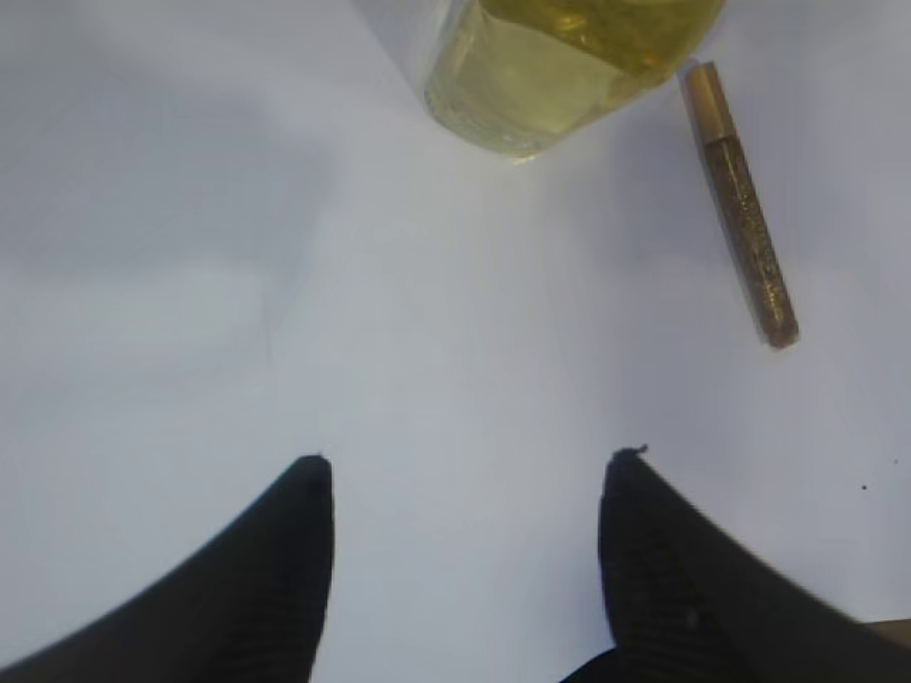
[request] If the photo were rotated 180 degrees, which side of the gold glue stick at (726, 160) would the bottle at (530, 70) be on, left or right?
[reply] right
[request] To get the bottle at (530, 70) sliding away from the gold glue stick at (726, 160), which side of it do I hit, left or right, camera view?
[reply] right
